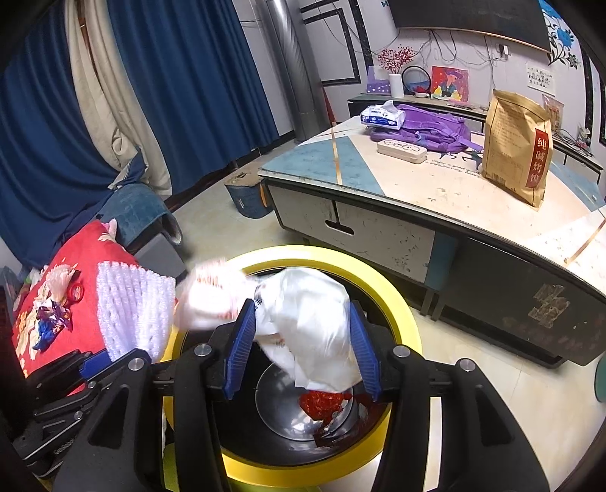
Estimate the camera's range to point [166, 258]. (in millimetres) 1001 mm
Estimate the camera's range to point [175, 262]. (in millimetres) 1047 mm
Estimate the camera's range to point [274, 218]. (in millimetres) 1298 mm
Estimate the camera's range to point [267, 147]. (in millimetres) 2179 mm
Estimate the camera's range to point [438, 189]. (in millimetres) 463 mm
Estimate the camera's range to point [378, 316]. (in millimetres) 242 mm
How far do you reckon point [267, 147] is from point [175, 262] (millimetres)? 1598 mm
